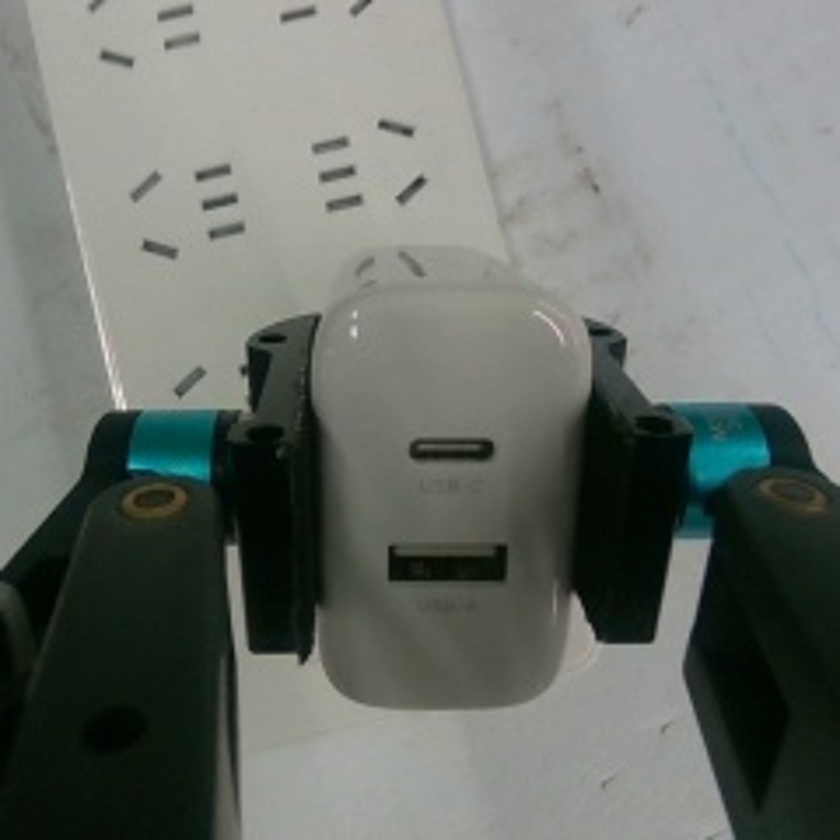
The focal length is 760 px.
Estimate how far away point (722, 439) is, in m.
0.091
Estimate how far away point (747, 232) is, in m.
0.186
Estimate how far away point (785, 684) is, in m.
0.062
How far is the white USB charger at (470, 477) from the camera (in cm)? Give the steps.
Real span ≈ 3.3 cm
Edges: (320, 477), (579, 477)
Span in the image = 579 − 320 = 259 px
Depth = focal length × real span / span in the image = 760 × 3.3 / 259 = 9.7 cm
